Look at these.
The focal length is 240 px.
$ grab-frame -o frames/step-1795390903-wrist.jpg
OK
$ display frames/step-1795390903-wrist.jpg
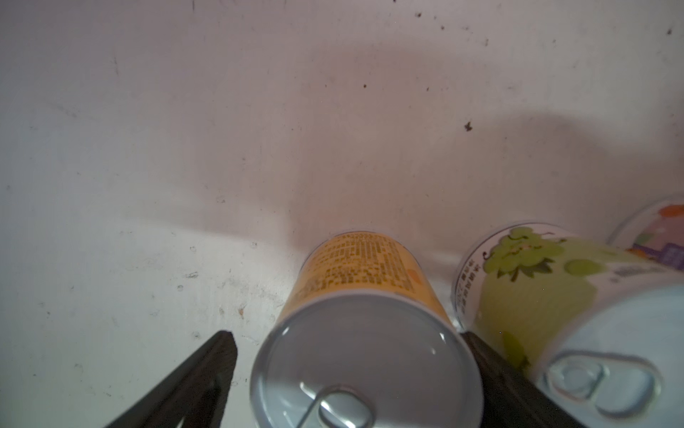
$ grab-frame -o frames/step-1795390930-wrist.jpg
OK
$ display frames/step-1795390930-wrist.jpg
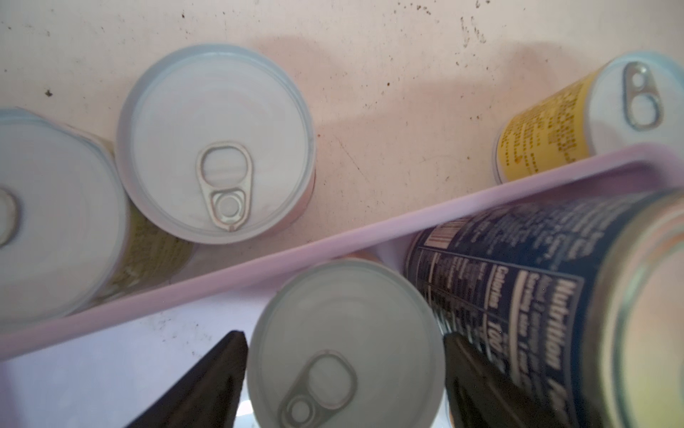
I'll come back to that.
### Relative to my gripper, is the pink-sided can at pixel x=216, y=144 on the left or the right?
left

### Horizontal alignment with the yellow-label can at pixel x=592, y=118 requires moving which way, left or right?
right

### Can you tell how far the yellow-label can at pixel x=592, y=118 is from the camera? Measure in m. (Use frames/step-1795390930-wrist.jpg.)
0.117

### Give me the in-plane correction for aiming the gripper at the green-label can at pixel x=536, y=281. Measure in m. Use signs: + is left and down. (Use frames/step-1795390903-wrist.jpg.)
[-0.071, -0.027]

